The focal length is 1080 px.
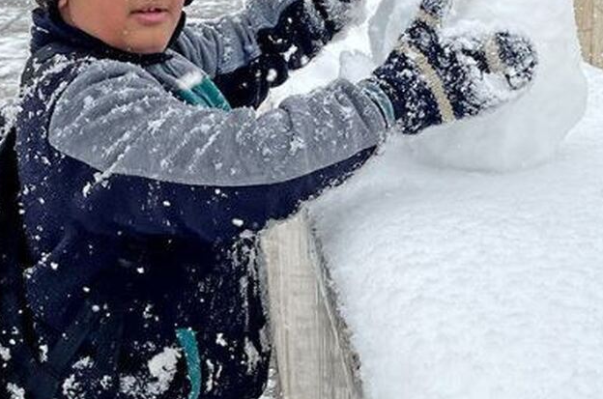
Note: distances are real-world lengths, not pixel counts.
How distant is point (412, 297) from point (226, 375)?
47 centimetres

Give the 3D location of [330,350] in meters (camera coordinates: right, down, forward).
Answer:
(0.04, 0.22, 1.56)

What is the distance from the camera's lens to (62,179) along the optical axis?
4.59 feet

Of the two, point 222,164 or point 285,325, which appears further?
point 285,325

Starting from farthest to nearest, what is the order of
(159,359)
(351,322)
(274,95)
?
(274,95) > (159,359) > (351,322)

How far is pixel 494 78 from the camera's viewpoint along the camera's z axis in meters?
1.48

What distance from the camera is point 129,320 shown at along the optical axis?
1466 mm

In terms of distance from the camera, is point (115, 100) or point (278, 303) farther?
point (278, 303)

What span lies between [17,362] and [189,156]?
0.46 m

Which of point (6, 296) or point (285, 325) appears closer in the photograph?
point (6, 296)

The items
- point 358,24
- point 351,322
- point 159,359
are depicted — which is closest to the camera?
point 351,322

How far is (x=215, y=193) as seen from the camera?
132 centimetres

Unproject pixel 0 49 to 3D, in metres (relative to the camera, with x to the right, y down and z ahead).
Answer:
(-2.85, -1.42, 10.25)

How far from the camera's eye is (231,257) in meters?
1.58

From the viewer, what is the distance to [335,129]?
136 cm

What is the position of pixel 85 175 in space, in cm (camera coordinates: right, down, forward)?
(-27, -3, 137)

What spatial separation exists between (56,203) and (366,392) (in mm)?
562

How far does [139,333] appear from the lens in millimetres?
1473

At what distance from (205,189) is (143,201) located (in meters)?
0.08

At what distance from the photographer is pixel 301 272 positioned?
212cm

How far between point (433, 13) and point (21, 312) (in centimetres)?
73

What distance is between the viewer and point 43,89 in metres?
1.45

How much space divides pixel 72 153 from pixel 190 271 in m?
0.25
